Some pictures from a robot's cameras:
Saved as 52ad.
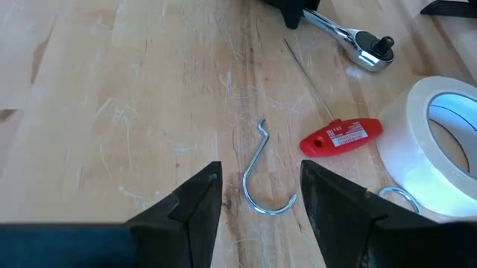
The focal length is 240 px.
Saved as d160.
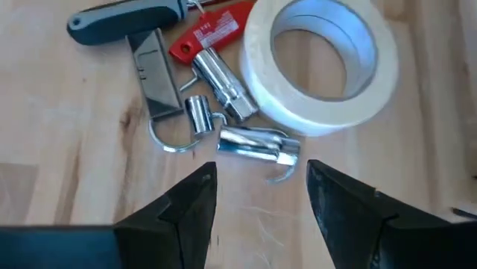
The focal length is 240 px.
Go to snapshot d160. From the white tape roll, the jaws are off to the left as seen in the photo.
